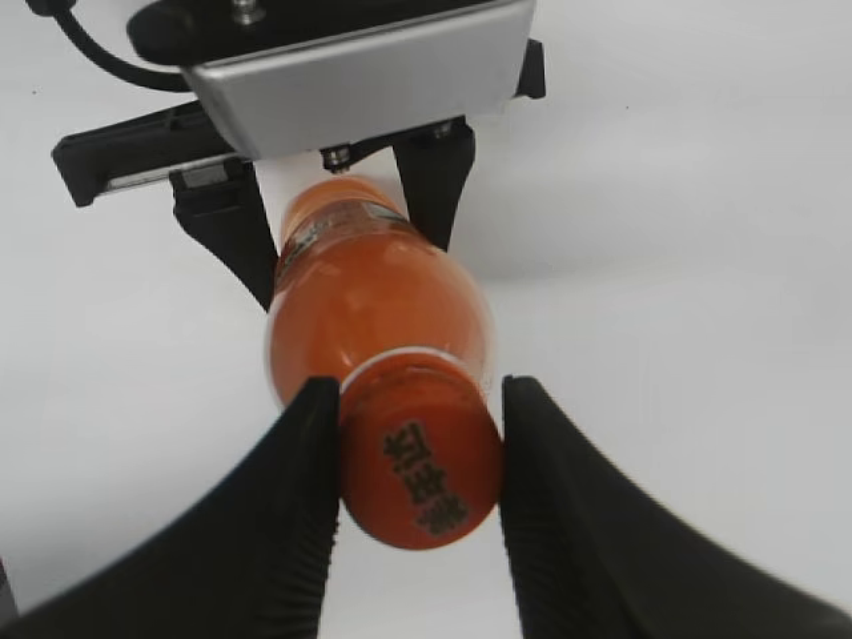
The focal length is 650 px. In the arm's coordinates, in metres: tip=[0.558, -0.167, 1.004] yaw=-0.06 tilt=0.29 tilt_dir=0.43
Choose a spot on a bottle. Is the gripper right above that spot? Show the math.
Bottle: pixel (373, 293)
Going straight down, the gripper lands at: (422, 432)
Offset right in the image ~ -0.003 m
Offset up in the image ~ 0.019 m
Image right, in the arm's axes = (cos(yaw), sin(yaw)) = (cos(-0.06), sin(-0.06)) = (0.998, -0.060)
Image up, in the arm's axes = (-sin(yaw), cos(yaw)) = (0.060, 0.998)
Move = offset right * image right + offset up * image up = -0.003 * (0.998, -0.060) + 0.019 * (0.060, 0.998) = (-0.002, 0.019) m
Goal = tip + move = (0.558, -0.167) + (-0.002, 0.019) = (0.556, -0.148) m
Distance to move = sqrt((-0.002)**2 + 0.019**2) = 0.019 m
Lined up (within 0.02 m)? 0.019 < 0.02, so yes
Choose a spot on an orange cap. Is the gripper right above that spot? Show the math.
Orange cap: pixel (420, 459)
Going straight down, the gripper lands at: (422, 432)
Offset right in the image ~ -0.005 m
Offset up in the image ~ 0.004 m
Image right, in the arm's axes = (cos(yaw), sin(yaw)) = (cos(-0.06), sin(-0.06)) = (0.998, -0.060)
Image up, in the arm's axes = (-sin(yaw), cos(yaw)) = (0.060, 0.998)
Move = offset right * image right + offset up * image up = -0.005 * (0.998, -0.060) + 0.004 * (0.060, 0.998) = (-0.005, 0.004) m
Goal = tip + move = (0.558, -0.167) + (-0.005, 0.004) = (0.553, -0.163) m
Distance to move = sqrt((-0.005)**2 + 0.004**2) = 0.006 m
Lined up (within 0.02 m)? 0.006 < 0.02, so yes
